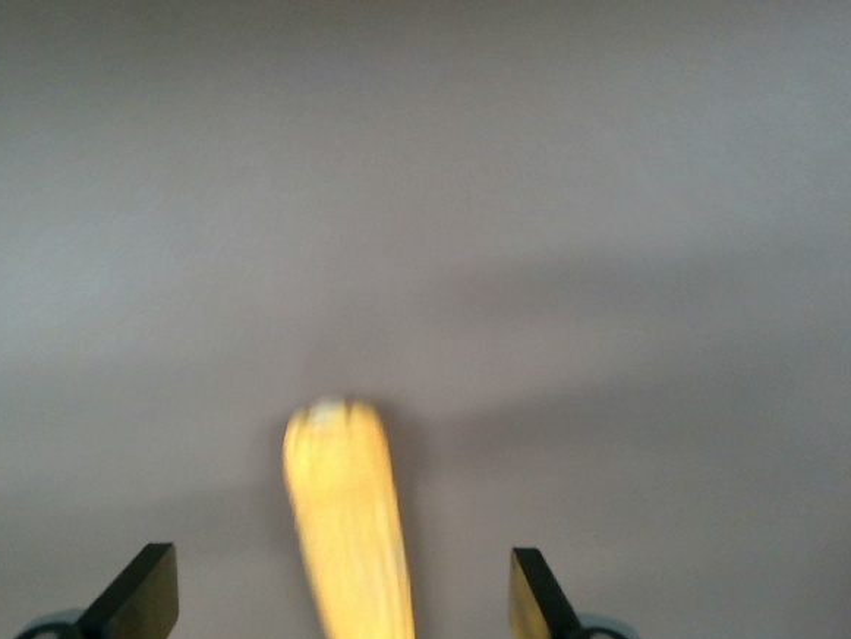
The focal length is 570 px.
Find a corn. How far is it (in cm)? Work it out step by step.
Location: (350, 548)
Opposite edges: (304, 562), (405, 545)
Span in the image = √((405 − 304)² + (562 − 545)²) = 102 px
Actual span ≈ 5.1 cm
Depth = focal length × actual span / span in the image = 570 × 5.1 / 102 = 28.5 cm
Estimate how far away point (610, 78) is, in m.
0.27
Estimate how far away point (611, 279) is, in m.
0.29
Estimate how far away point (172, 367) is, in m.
0.30
